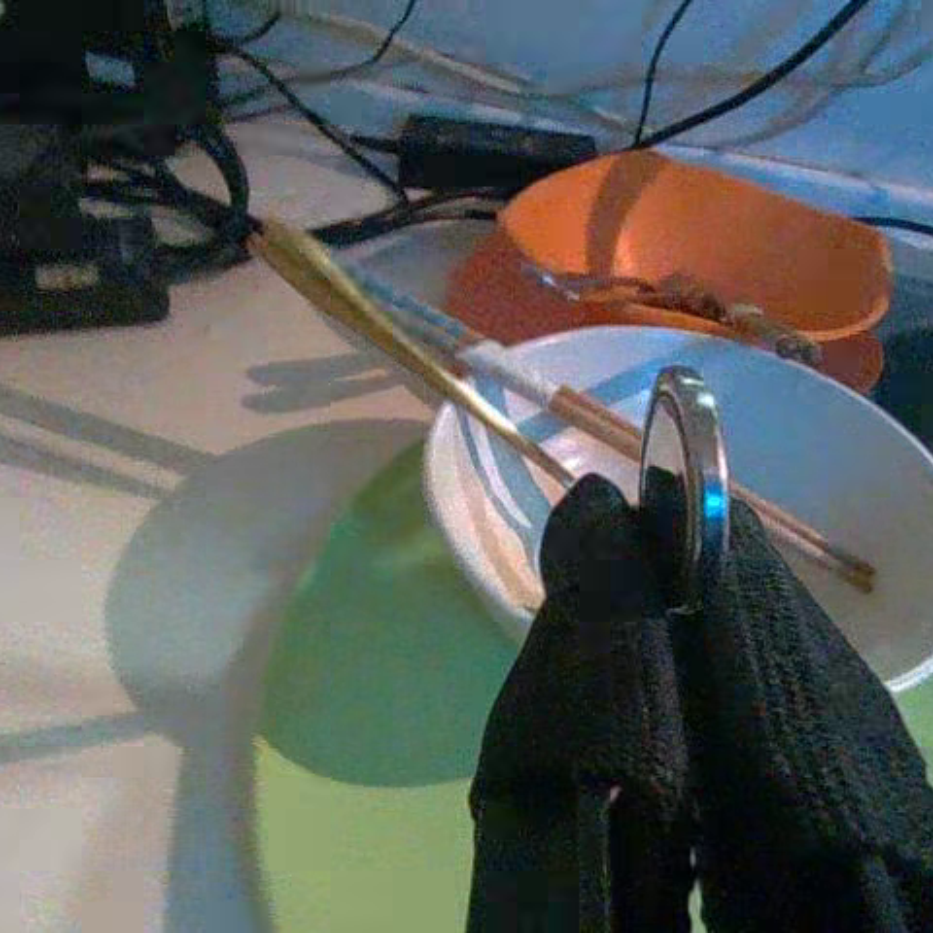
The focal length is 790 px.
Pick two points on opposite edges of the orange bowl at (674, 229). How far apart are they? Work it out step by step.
True size: about 18.7 cm
Opposite edges: (524, 191), (891, 286)
Size in pixels = sqrt((891 - 524)^2 + (286 - 191)^2) = 379 px
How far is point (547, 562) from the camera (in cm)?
8.7
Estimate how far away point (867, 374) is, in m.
0.396
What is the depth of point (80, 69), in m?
0.450
